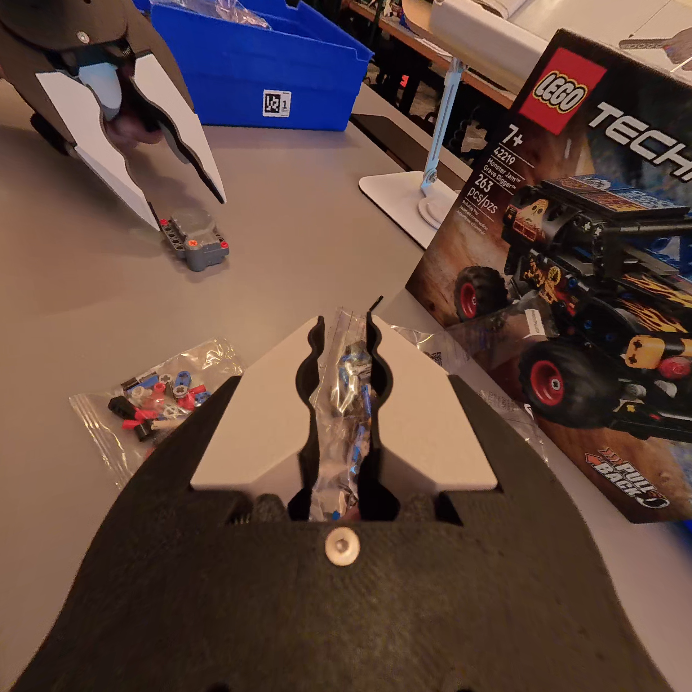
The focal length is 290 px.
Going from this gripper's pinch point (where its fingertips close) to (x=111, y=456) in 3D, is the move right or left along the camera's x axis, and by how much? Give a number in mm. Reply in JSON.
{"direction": "left", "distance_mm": 125}

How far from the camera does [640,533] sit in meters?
0.213

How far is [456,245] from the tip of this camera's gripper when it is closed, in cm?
14.3

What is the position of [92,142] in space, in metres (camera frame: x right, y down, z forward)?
(-0.175, -0.140, 0.200)

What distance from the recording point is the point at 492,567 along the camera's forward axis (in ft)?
0.155

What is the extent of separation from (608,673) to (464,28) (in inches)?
15.81

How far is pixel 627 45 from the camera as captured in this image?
0.720ft

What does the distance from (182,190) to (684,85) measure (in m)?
0.359

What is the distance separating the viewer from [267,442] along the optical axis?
0.072m

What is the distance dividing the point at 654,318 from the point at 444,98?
32.0 centimetres

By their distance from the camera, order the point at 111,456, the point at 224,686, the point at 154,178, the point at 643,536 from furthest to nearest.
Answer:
the point at 154,178 > the point at 643,536 > the point at 111,456 > the point at 224,686

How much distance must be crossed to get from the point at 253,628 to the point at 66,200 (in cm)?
34.4

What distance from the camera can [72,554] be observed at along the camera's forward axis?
131 mm

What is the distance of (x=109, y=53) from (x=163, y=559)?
31.3 cm

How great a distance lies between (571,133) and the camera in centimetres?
16.3

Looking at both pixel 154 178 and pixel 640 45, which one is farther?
pixel 154 178

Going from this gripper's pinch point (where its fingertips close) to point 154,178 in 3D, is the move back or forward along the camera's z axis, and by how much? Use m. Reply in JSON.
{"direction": "forward", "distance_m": 0.140}

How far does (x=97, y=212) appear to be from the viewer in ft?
0.812

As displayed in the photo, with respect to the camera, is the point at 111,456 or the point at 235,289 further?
the point at 235,289

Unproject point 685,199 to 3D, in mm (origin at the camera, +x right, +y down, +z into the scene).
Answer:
(164, -71, 140)

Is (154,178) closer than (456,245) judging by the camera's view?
No

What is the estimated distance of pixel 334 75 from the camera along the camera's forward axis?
40.5 cm

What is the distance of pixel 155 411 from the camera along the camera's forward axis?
0.169m

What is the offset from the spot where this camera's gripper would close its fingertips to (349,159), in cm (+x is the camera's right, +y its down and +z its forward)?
(0.5, -26.4, 28.3)

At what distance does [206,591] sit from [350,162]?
0.497m

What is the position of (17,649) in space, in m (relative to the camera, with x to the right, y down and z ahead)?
(-0.128, 0.118, 0.113)

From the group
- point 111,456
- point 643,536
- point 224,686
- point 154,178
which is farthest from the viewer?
point 154,178
